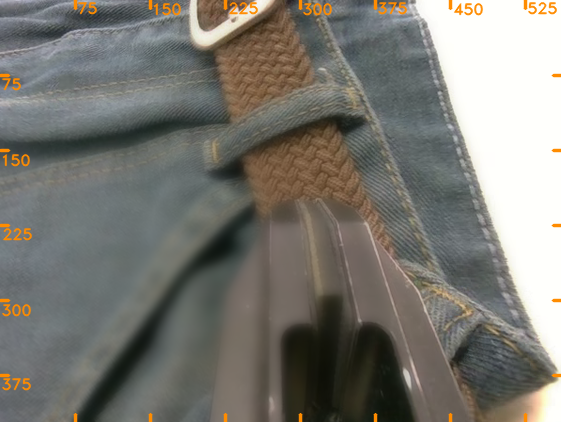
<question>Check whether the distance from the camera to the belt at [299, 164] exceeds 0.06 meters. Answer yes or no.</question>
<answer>yes</answer>
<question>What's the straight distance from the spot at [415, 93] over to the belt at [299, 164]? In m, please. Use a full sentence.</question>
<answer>The vector from the spot at [415, 93] to the belt at [299, 164] has a length of 0.06 meters.</answer>
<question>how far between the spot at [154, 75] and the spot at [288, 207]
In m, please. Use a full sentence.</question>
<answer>The distance from the spot at [154, 75] to the spot at [288, 207] is 0.09 meters.</answer>
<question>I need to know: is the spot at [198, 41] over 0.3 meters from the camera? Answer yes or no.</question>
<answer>no</answer>
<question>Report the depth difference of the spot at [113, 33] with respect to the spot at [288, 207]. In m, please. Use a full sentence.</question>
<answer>The camera's distance to the spot at [113, 33] is greater than its distance to the spot at [288, 207] by 0.07 meters.</answer>
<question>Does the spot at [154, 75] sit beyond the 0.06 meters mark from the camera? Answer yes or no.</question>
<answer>yes</answer>
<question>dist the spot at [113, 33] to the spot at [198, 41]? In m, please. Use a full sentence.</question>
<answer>The straight-line distance between the spot at [113, 33] and the spot at [198, 41] is 0.05 meters.</answer>
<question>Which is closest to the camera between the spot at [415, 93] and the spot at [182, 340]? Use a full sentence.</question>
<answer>Of the spot at [415, 93] and the spot at [182, 340], the one in front from the camera's view is the spot at [182, 340].</answer>
